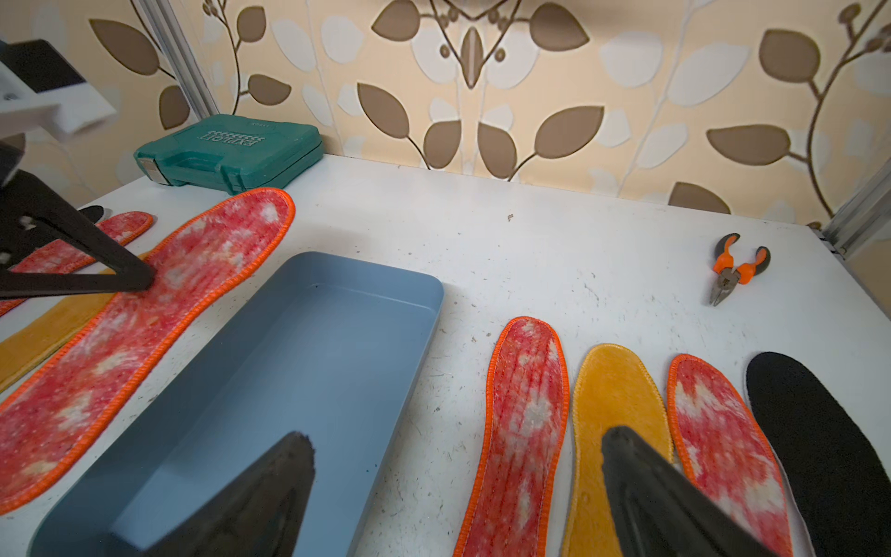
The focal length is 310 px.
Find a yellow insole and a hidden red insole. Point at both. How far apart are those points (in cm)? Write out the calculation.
Yellow insole: at (617, 397), depth ≈ 28.2 cm
Hidden red insole: at (527, 385), depth ≈ 29.1 cm
Gap across the image ≈ 7.9 cm
Depth gap = 29.1 - 28.2 = 0.9 cm
Straight-line distance = √(gap across the image² + depth gap²) = √(7.9² + 0.9²) = 8.0 cm
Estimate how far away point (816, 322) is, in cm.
34.8
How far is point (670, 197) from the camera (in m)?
0.52
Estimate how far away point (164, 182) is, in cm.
54.6
